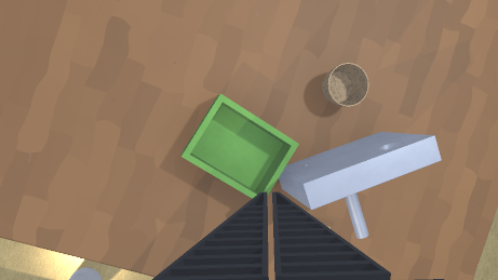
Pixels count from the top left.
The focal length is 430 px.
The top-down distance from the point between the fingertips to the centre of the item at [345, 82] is 6.4 inches.
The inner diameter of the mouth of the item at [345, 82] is 1.8 inches.
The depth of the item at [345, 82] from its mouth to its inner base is 1.4 inches.
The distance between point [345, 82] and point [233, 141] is 5.9 inches.
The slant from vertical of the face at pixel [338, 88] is 90°.
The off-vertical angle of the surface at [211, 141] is 90°.
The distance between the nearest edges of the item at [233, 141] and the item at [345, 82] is 2.5 inches.
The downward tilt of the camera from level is 81°.
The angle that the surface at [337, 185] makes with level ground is 0°.
